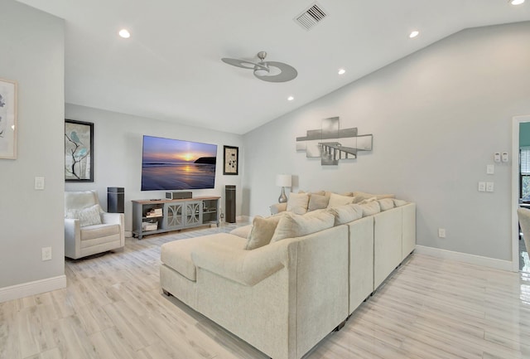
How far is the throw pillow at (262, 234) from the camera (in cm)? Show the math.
Edge pixels: (245, 248), (280, 215)
Real size ≈ 36.5 cm
Apparent size = √((280 − 245)² + (248 − 215)²) = 48 px
Focal length ≈ 240 px
Distance from the camera = focal length × real size ÷ apparent size = 240 × 36.5 ÷ 48 = 182.5 cm
